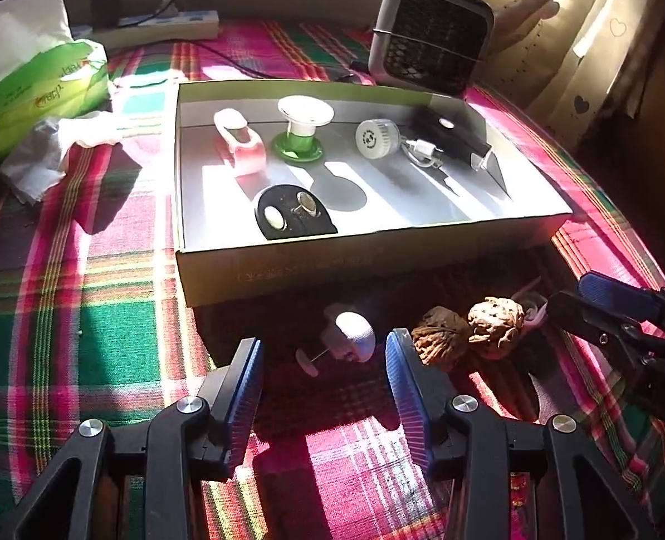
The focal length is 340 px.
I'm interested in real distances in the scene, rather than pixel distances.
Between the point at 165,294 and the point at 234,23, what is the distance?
468 mm

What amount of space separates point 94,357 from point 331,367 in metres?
0.099

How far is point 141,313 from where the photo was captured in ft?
0.423

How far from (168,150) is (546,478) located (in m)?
0.239

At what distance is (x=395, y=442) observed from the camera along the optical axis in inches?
4.82

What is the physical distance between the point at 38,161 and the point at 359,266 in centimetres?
20.8

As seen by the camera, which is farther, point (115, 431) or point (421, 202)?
point (421, 202)

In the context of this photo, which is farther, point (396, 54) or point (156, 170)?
point (396, 54)

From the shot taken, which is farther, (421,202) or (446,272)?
(421,202)

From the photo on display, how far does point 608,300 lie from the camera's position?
15.7 centimetres

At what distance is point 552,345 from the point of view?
0.169 metres

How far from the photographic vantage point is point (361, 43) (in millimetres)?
440

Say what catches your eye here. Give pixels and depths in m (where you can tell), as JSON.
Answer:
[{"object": "spool", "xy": [303, 128], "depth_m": 0.193}, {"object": "box", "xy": [370, 256], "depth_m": 0.145}, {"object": "tissue pack", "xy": [28, 78]}, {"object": "fan", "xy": [429, 34], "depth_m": 0.271}, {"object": "round cap", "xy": [376, 140], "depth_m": 0.214}]

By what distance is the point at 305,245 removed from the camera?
124mm

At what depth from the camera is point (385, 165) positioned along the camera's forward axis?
0.752ft

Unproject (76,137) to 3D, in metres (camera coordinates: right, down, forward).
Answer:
(-0.155, -0.078, 0.153)

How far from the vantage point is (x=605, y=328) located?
0.121 m

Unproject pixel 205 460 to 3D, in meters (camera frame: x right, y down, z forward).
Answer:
(-0.028, 0.043, 0.064)
